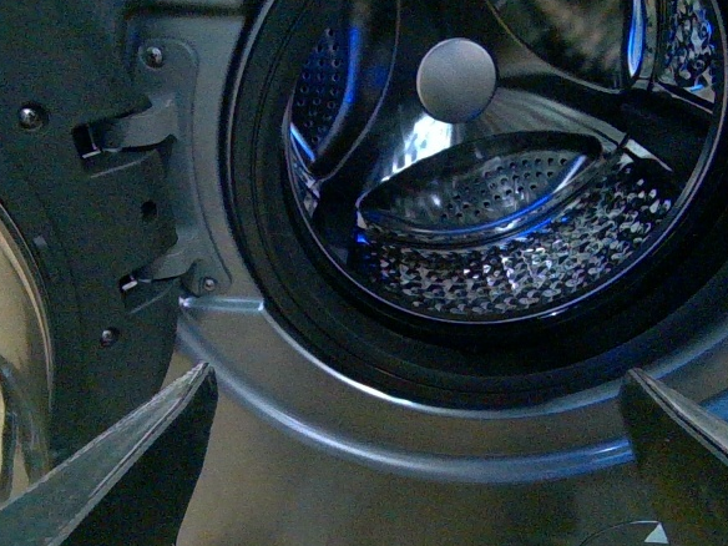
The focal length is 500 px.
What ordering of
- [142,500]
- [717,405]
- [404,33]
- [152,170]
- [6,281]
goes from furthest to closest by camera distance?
[404,33], [717,405], [152,170], [6,281], [142,500]

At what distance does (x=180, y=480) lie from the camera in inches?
3.31

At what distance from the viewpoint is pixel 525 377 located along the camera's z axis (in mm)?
402

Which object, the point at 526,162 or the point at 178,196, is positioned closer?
the point at 178,196

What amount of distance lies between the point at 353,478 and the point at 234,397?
13.4cm

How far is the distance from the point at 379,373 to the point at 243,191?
0.594ft

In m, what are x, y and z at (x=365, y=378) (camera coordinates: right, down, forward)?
(0.002, 0.085, 0.397)

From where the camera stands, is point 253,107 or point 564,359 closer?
point 253,107

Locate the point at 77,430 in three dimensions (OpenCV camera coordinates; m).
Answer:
(-0.152, 0.084, 0.261)

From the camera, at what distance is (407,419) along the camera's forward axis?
1.318 feet

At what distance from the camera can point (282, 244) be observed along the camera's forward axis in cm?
34.5

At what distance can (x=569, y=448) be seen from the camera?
412mm

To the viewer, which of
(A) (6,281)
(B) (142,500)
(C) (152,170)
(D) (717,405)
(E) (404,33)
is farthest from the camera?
(E) (404,33)

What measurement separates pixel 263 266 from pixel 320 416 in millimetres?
144

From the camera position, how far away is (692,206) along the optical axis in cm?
37.9

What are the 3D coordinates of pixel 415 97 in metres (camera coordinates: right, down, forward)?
(0.071, -0.241, 0.692)

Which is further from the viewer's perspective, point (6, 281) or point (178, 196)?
point (178, 196)

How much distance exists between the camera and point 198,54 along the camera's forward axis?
0.868 ft

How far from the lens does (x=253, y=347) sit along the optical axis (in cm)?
37.0

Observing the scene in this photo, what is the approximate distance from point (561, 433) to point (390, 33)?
0.512 metres

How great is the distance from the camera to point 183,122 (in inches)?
11.06

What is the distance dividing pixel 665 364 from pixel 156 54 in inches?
15.49

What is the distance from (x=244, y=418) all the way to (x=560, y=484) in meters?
0.280
